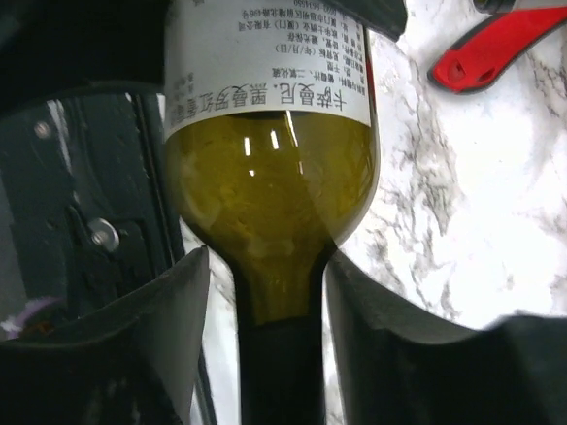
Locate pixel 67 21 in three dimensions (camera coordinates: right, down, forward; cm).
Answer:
(-6.9, -6.1, 12.0)

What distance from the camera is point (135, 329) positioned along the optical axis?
8.1cm

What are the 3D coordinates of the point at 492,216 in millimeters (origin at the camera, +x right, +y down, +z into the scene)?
(163, 3, 295)

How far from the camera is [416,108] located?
28.5 centimetres

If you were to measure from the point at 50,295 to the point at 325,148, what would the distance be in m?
0.318

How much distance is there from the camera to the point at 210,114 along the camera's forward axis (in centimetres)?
10.5

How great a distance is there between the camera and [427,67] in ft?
0.918

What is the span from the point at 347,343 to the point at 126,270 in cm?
24.7

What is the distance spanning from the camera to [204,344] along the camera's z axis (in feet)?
1.072

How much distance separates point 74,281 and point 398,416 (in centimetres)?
32.1

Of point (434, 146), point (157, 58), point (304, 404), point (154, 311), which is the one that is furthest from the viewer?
point (434, 146)

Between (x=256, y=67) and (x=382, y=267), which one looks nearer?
(x=256, y=67)

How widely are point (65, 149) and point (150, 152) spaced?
70 mm

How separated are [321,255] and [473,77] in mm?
214

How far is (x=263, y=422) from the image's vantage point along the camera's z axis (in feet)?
0.373

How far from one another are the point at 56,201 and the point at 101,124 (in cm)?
7.4

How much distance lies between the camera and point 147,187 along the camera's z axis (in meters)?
0.308

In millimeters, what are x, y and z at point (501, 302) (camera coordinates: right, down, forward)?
(176, 73, 306)

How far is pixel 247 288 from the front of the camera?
115 mm

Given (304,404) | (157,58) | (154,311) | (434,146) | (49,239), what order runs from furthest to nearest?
(49,239) → (434,146) → (157,58) → (304,404) → (154,311)

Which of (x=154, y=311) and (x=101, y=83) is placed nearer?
(x=154, y=311)

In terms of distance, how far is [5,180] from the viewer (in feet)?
1.017

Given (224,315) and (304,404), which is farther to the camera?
(224,315)
